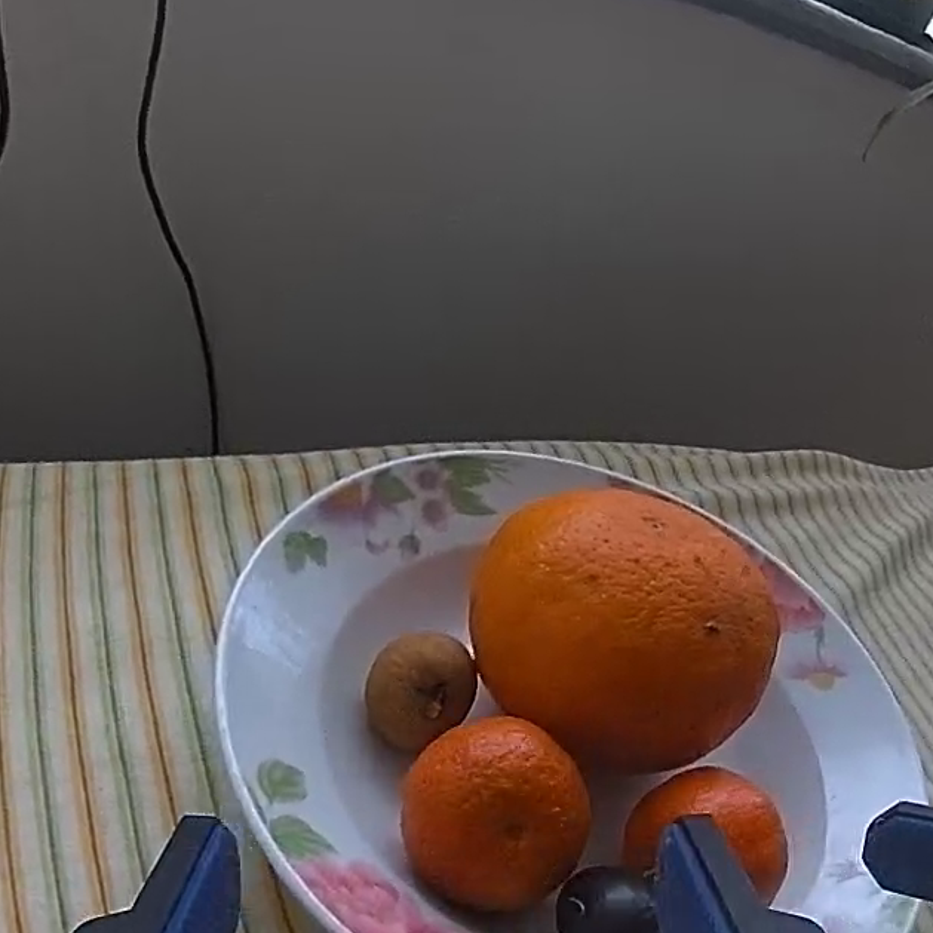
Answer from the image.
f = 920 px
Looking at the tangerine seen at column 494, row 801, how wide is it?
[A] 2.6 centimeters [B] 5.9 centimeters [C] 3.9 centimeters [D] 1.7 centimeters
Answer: [C]
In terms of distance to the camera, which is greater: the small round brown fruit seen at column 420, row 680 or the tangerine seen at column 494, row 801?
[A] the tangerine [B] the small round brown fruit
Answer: [B]
